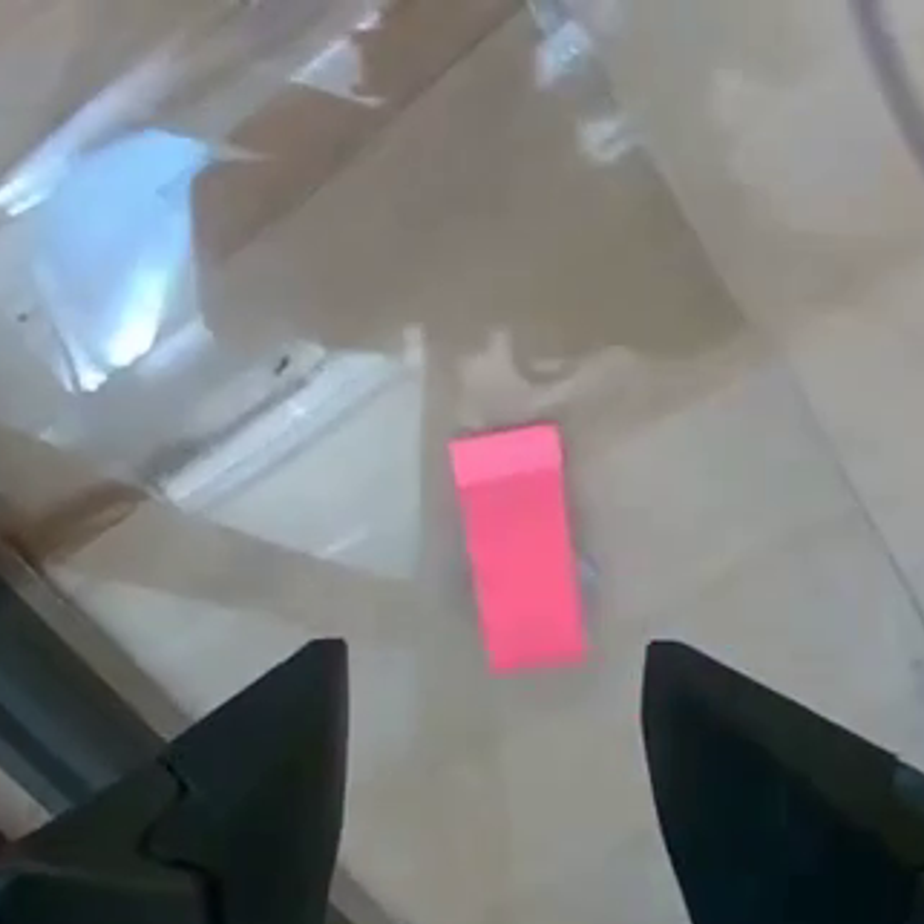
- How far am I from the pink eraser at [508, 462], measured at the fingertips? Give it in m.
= 0.089
